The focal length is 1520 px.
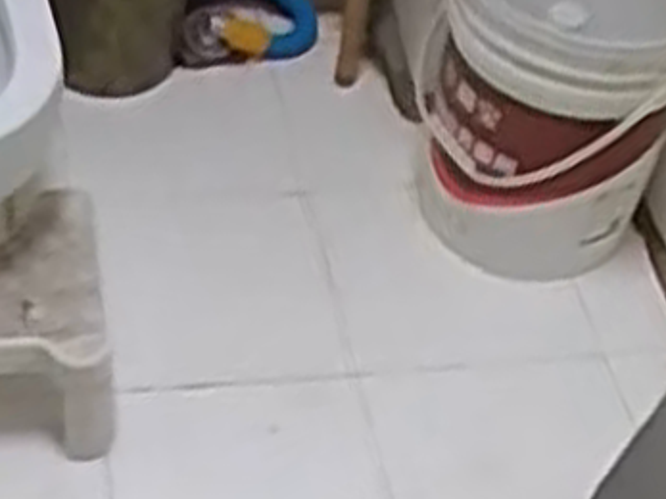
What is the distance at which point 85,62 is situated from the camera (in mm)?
2068

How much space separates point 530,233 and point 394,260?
0.178 m

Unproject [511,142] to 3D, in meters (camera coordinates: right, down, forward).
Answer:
(0.211, -0.126, 1.840)

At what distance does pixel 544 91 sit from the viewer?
5.867ft

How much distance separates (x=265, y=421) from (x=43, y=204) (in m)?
0.355

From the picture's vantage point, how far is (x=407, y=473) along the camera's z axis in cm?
175.7

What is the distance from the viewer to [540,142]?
5.915ft

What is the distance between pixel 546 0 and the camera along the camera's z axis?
6.274 ft

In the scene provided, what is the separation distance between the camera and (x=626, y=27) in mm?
1885

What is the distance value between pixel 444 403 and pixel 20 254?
0.536 metres

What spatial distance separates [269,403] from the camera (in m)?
1.752

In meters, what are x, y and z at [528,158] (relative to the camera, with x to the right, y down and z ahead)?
(0.228, -0.106, 1.811)

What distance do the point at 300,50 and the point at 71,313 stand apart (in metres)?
0.787

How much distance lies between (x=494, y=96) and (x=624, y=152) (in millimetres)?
174

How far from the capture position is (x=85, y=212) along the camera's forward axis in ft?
5.611

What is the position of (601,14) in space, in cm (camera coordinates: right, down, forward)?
(32.6, -28.5, 190.6)

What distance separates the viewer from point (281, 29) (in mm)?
2252
